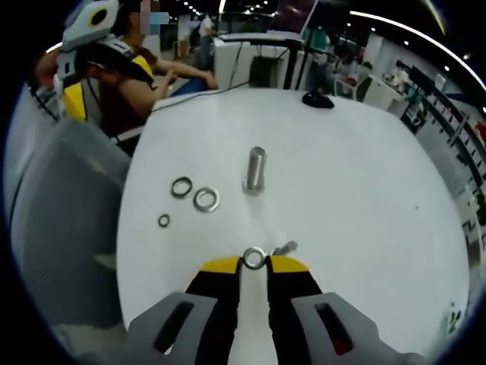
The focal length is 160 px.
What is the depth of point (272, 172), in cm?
24.5
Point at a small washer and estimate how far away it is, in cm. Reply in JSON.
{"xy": [206, 190], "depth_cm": 21.8}
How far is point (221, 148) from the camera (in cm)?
26.8
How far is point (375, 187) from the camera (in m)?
0.246
